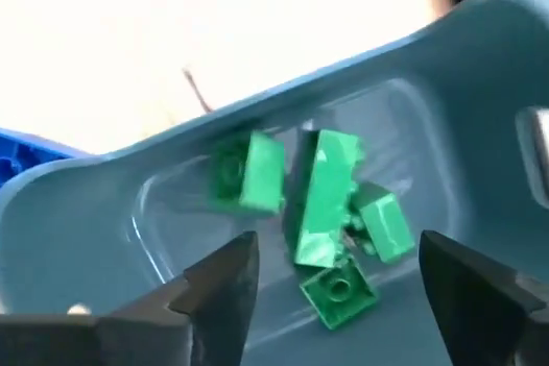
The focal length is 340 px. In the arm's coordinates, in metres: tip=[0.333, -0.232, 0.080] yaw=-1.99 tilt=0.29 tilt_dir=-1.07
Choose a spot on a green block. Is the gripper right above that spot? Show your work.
Green block: pixel (340, 295)
Spot straight below the gripper: (317, 225)
Gap right in the image ≈ 0.014 m
Gap up in the image ≈ -0.036 m
Image right, in the arm's axes = (cos(yaw), sin(yaw)) = (cos(-1.99), sin(-1.99)) = (-0.407, -0.913)
Image up, in the arm's axes = (-sin(yaw), cos(yaw)) = (0.913, -0.407)
Move = gap right · image right + gap up · image up = 0.014 · (-0.407, -0.913) + (-0.036) · (0.913, -0.407) = (-0.039, 0.002) m
Goal = tip + move = (0.333, -0.232) + (-0.039, 0.002) = (0.294, -0.230) m
Length of the move = √((-0.039)² + 0.002²) = 0.039 m
Lined up (within 0.02 m)? 0.039 ≥ 0.02, so no
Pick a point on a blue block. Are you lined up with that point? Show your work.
Blue block: pixel (4, 151)
Spot straight below the gripper: (317, 225)
Gap right in the image ≈ -0.127 m
Gap up in the image ≈ 0.030 m
Image right, in the arm's axes = (cos(yaw), sin(yaw)) = (cos(-1.99), sin(-1.99)) = (-0.407, -0.913)
Image up, in the arm's axes = (-sin(yaw), cos(yaw)) = (0.913, -0.407)
Move = gap right · image right + gap up · image up = -0.127 · (-0.407, -0.913) + 0.030 · (0.913, -0.407) = (0.079, 0.104) m
Goal = tip + move = (0.333, -0.232) + (0.079, 0.104) = (0.412, -0.128) m
Length of the move = √(0.079² + 0.104²) = 0.131 m
Lined up (within 0.02 m)? 0.131 ≥ 0.02, so no
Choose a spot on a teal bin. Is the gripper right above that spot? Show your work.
Teal bin: pixel (104, 222)
Spot straight below the gripper: (317, 225)
Gap right in the image ≈ -0.087 m
Gap up in the image ≈ 0.001 m
Image right, in the arm's axes = (cos(yaw), sin(yaw)) = (cos(-1.99), sin(-1.99)) = (-0.407, -0.913)
Image up, in the arm's axes = (-sin(yaw), cos(yaw)) = (0.913, -0.407)
Move = gap right · image right + gap up · image up = -0.087 · (-0.407, -0.913) + 0.001 · (0.913, -0.407) = (0.036, 0.079) m
Goal = tip + move = (0.333, -0.232) + (0.036, 0.079) = (0.369, -0.153) m
Length of the move = √(0.036² + 0.079²) = 0.087 m
Lined up (within 0.02 m)? 0.087 ≥ 0.02, so no
